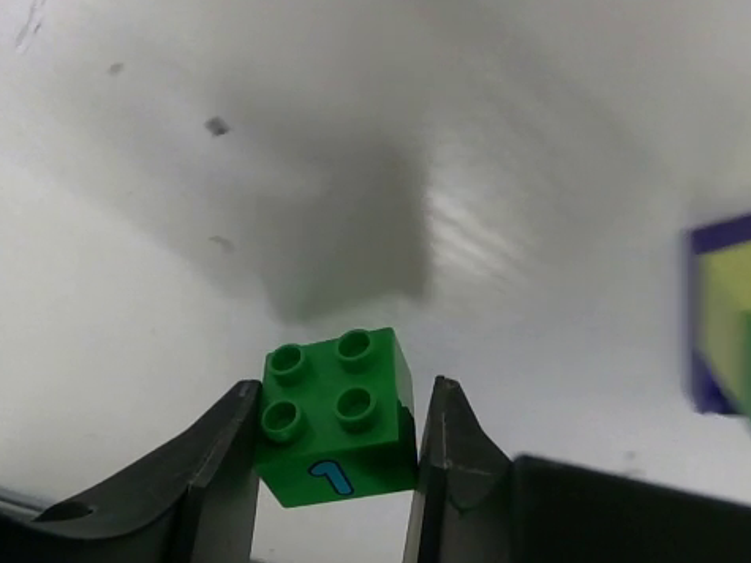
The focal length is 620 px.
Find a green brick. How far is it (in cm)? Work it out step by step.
Pixel: (337, 435)
Edge pixels: (324, 342), (342, 499)
Apparent size = sqrt((342 - 324)**2 + (499 - 342)**2) = 158 px
Physical size ~ 3.5 cm
Distance from the camera = focal length * physical size / apparent size = 620 * 3.5 / 158 = 13.7 cm
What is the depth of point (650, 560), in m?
0.037
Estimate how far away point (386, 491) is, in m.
0.138
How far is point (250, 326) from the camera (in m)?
0.165
